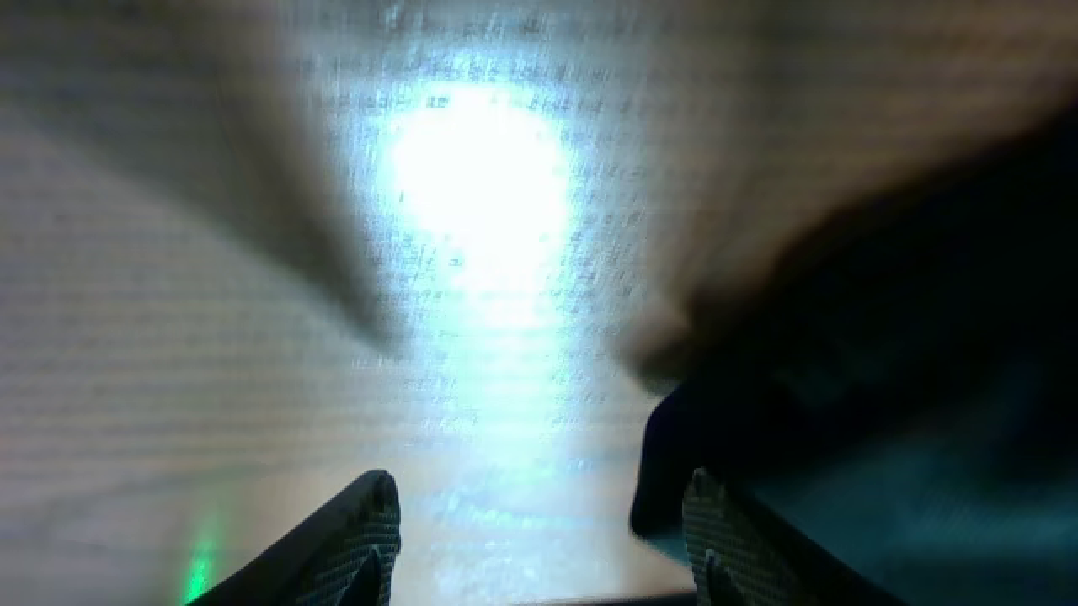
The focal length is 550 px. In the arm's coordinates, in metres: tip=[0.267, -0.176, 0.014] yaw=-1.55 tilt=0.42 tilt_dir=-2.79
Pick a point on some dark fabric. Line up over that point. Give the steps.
Dark fabric: at (878, 404)
Going straight down, the gripper lands at: (521, 371)
Offset right in the image ~ 0.065 m
Offset up in the image ~ 0.006 m, ignoring height (the point only appears below the landing spot because of the viewpoint)
Image right, in the arm's axes = (cos(yaw), sin(yaw)) = (cos(-1.55), sin(-1.55)) = (0.021, -1.000)
Image up, in the arm's axes = (-sin(yaw), cos(yaw)) = (1.000, 0.021)
Move = offset right * image right + offset up * image up = 0.065 * (0.021, -1.000) + 0.006 * (1.000, 0.021) = (0.007, -0.065) m
New position = tip + move = (0.267, -0.176) + (0.007, -0.065) = (0.274, -0.241) m
Distance to move = sqrt(0.007**2 + (-0.065)**2) = 0.065 m
Lined up before the move (within 0.02 m)? 0.065 >= 0.02, so no
